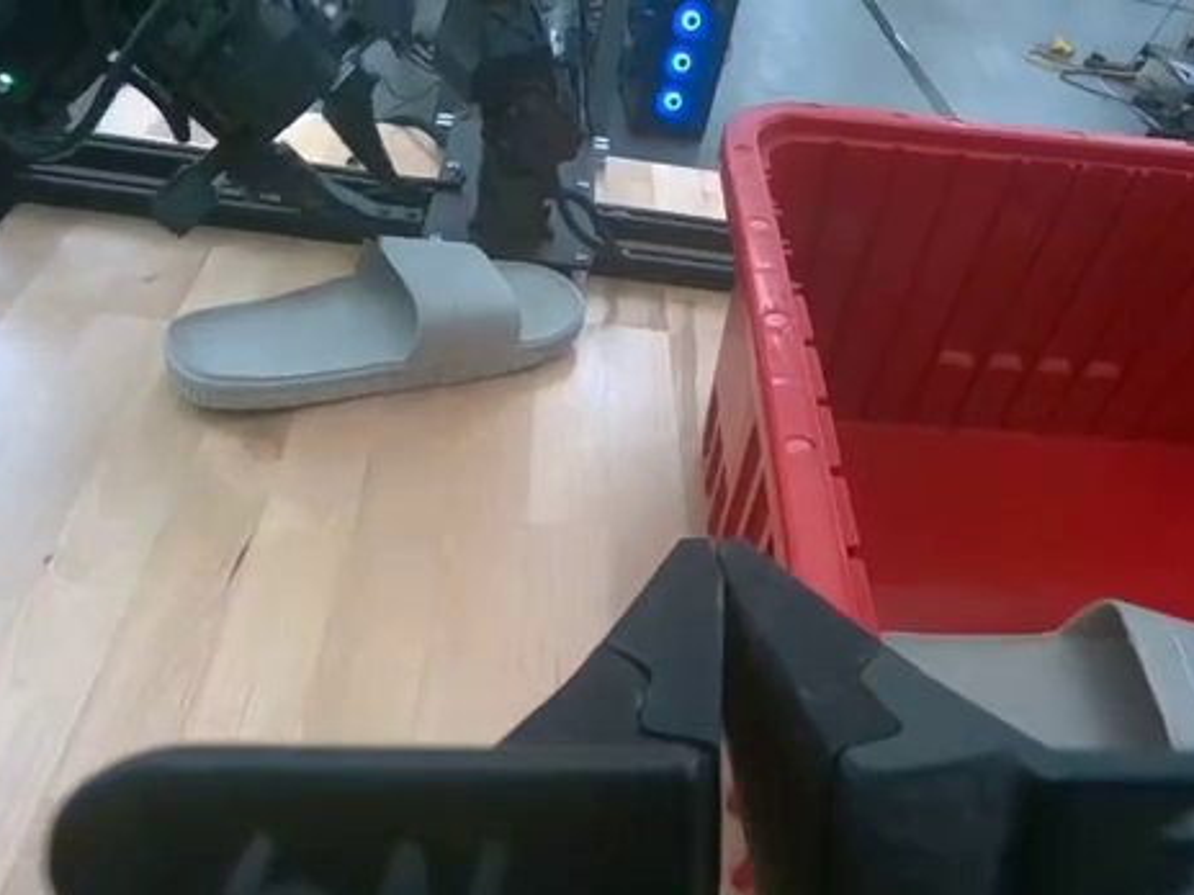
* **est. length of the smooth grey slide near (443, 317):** 26 cm.
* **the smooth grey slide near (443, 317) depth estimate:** 50 cm.
